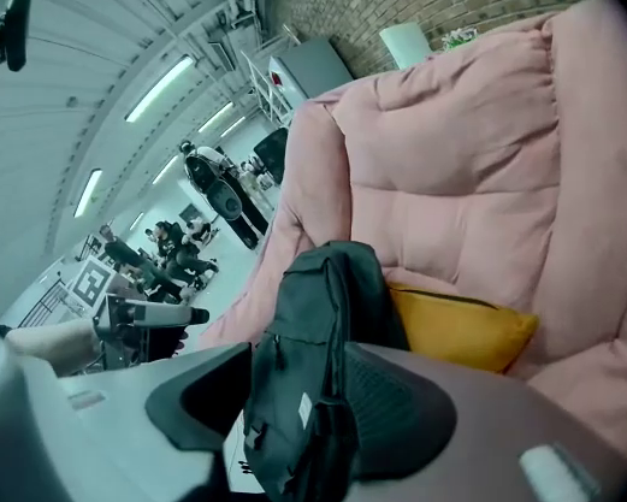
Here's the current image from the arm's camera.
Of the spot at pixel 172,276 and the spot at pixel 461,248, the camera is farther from the spot at pixel 172,276.
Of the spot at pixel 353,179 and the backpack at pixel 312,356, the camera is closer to the backpack at pixel 312,356.
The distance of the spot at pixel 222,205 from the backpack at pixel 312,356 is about one hundred ninety centimetres.
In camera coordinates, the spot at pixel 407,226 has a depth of thirty centimetres.
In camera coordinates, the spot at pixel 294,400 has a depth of twenty-two centimetres.
